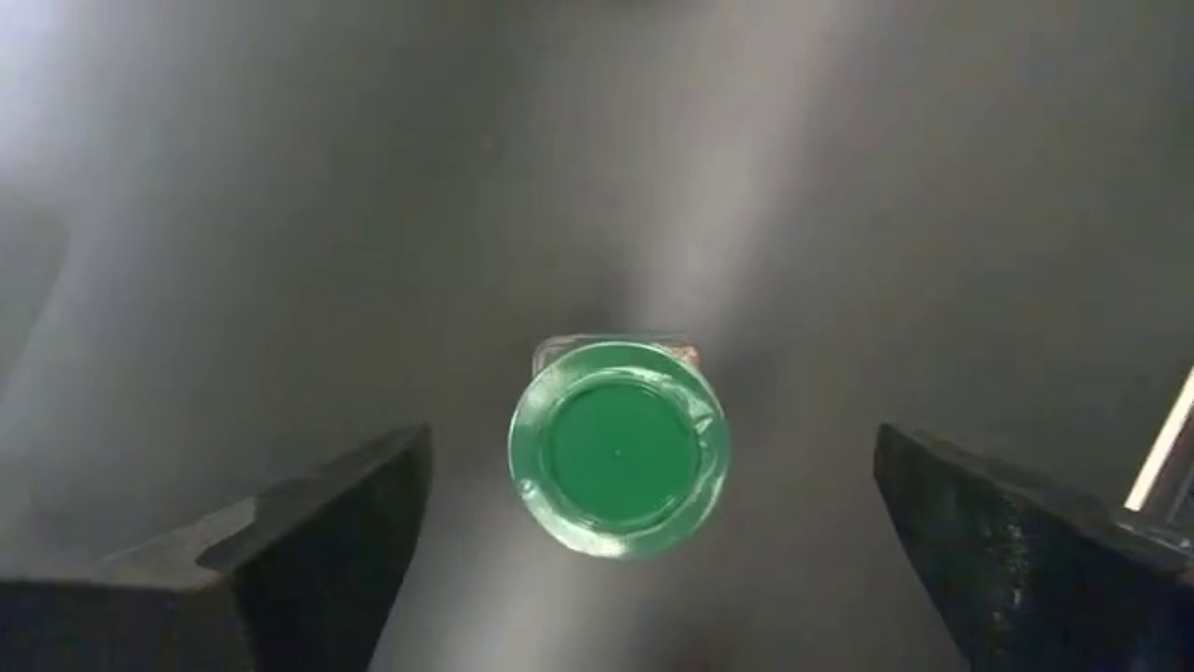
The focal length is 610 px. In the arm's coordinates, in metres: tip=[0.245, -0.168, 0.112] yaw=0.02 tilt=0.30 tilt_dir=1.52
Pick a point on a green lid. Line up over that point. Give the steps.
Green lid: at (620, 435)
Going straight down, the gripper lands at: (654, 438)
Offset right in the image ≈ -0.006 m
Offset up in the image ≈ 0.000 m
Image right, in the arm's axes = (cos(yaw), sin(yaw)) = (cos(0.02), sin(0.02)) = (1.000, 0.020)
Image up, in the arm's axes = (-sin(yaw), cos(yaw)) = (-0.020, 1.000)
Move = offset right × image right + offset up × image up = -0.006 × (1.000, 0.020) + 0.000 × (-0.020, 1.000) = (-0.006, 0.000) m
Goal = tip + move = (0.245, -0.168) + (-0.006, 0.000) = (0.239, -0.168) m
Distance to move = √((-0.006)² + 0.000²) = 0.006 m
Lined up before the move (within 0.02 m)? 0.006 < 0.02, so yes
